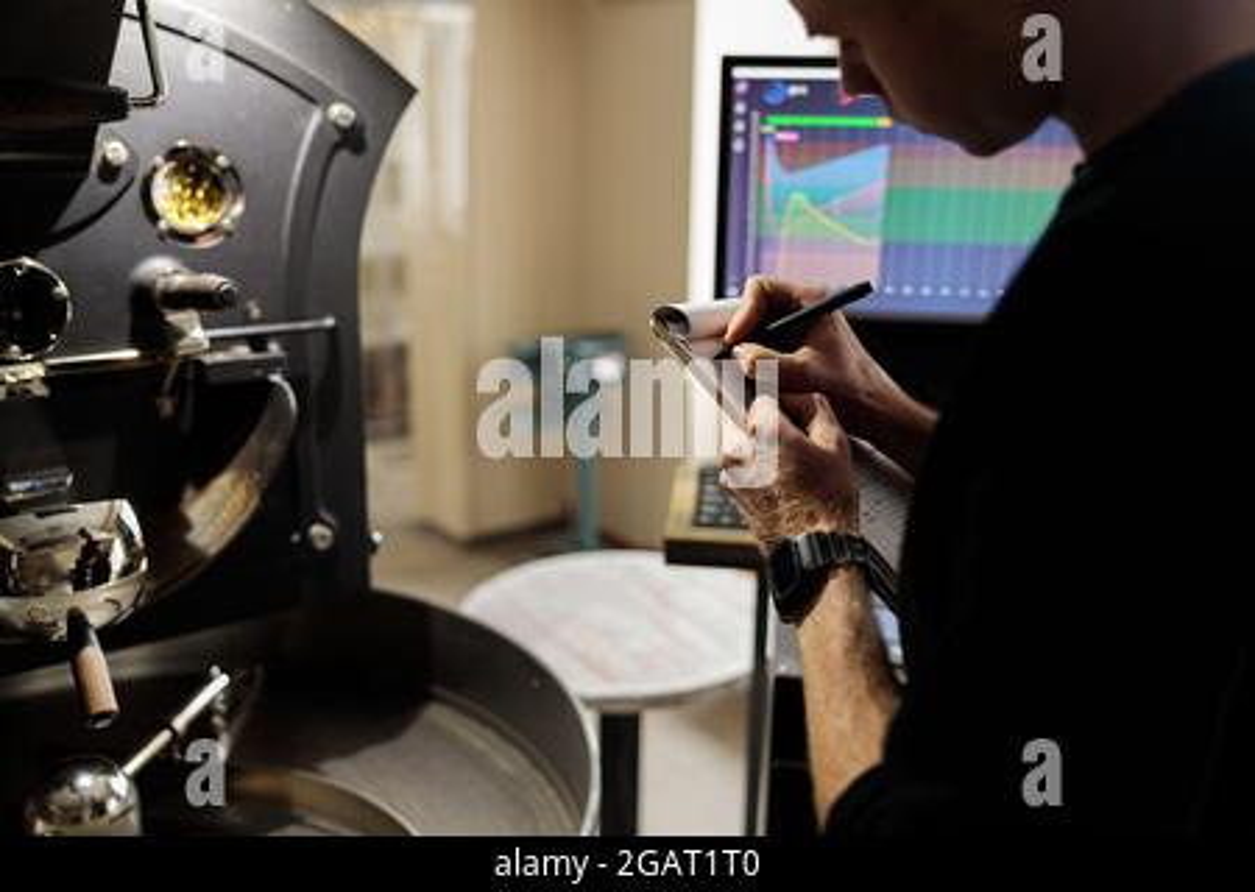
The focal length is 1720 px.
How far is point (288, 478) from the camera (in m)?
1.432
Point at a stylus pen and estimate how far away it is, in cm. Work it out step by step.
Location: (804, 321)
Endpoints: (718, 358), (871, 285)
Size in pixels = √((871 - 718)² + (358 - 285)²) = 170 px
Physical size ≈ 12.2 cm
Depth = focal length × physical size / size in pixels = 1720 × 12.2 / 170 = 123.4 cm
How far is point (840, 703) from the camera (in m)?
1.150
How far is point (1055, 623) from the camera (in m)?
1.006
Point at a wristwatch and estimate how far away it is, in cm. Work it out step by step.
Location: (812, 570)
Endpoints: (773, 595), (863, 539)
Size in pixels = √((863 - 773)² + (595 - 539)²) = 106 px
Physical size ≈ 7.4 cm
Depth = focal length × physical size / size in pixels = 1720 × 7.4 / 106 = 120.1 cm
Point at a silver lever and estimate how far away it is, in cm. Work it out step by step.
Location: (110, 781)
Endpoints: (32, 834), (230, 681)
Size in pixels = √((230 - 32)² + (834 - 681)²) = 250 px
Physical size ≈ 19.1 cm
Depth = focal length × physical size / size in pixels = 1720 × 19.1 / 250 = 131.4 cm
